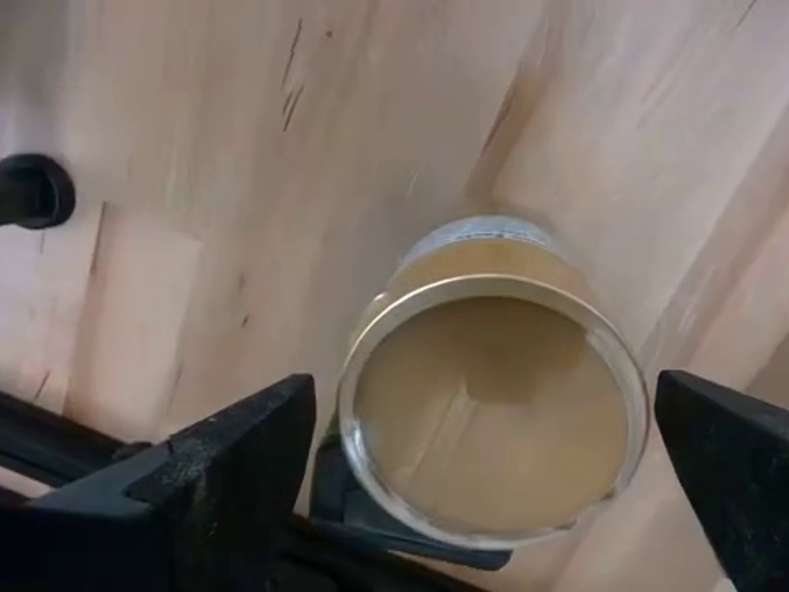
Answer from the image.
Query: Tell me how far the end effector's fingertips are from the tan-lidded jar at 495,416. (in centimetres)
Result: 0.8cm
